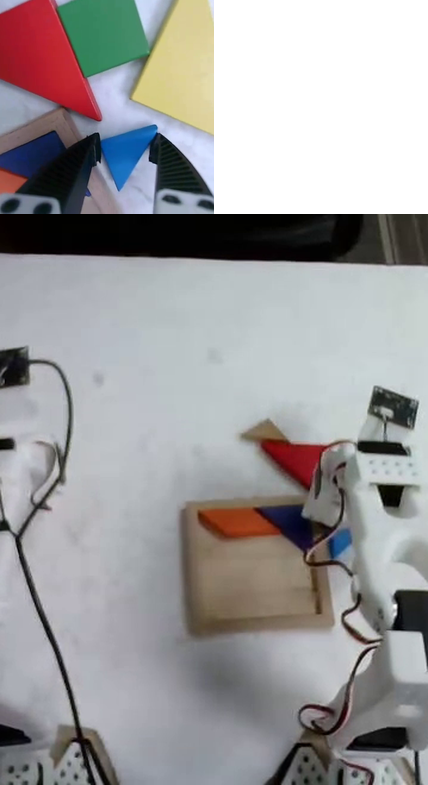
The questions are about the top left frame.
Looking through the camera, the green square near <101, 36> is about 8.8 centimetres away.
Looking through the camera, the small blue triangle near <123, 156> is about 10.6 centimetres away.
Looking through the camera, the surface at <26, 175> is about 12.2 centimetres away.
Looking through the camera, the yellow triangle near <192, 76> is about 9.2 centimetres away.
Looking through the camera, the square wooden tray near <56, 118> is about 10.3 centimetres away.
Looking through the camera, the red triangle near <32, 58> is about 9.2 centimetres away.
